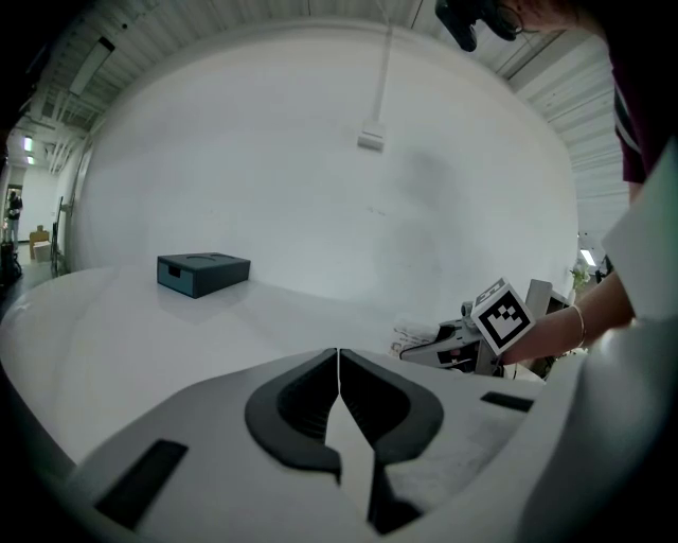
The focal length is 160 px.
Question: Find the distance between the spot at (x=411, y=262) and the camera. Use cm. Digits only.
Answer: 51.5

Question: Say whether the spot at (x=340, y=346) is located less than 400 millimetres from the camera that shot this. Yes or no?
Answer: Yes.

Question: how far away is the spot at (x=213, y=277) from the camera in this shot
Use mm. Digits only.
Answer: 338

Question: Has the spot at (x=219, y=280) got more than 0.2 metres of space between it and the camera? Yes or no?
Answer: Yes.

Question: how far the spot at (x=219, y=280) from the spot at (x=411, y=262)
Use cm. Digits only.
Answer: 58.1

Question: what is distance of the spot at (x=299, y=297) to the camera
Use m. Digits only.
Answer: 0.472

